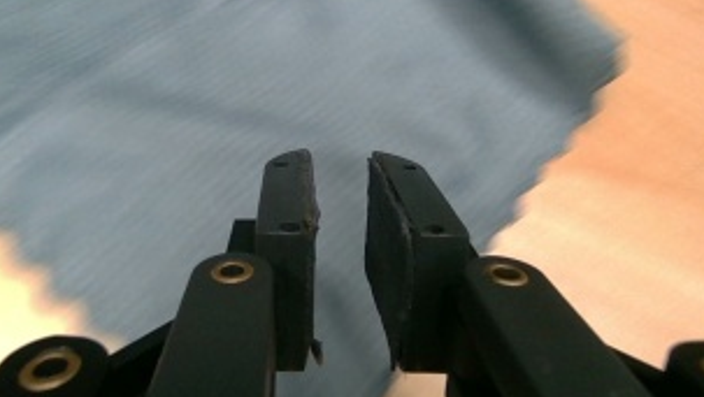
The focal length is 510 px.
[request] Camera-to-surface at (x=595, y=84) range? Report lengths in cm. Leave out the unit.
[reply] 16.5
[request] distance between the surface at (x=598, y=212) and the surface at (x=180, y=98)? Report lengths in cm. Leave out the unit.
[reply] 12.1
[request] What's the depth of the surface at (x=198, y=80) in this frame? Report lengths in cm. Leave out the unit.
[reply] 13.9
[request] How far is the surface at (x=382, y=210) from me, looking through this camera? Report lengths in cm. Leave out the unit.
[reply] 9.2
[request] How far from the camera would you say the surface at (x=63, y=154) is? Report lengths in cm. Leave out the unit.
[reply] 13.0
[request] Please tell me whether the surface at (x=63, y=340) or the surface at (x=180, y=98) is farther from the camera.
[reply] surface at (x=180, y=98)
[request] Work out how far the surface at (x=598, y=212) is from the camera's viewpoint. Report lengths in cm. Leave out the unit.
[reply] 14.8
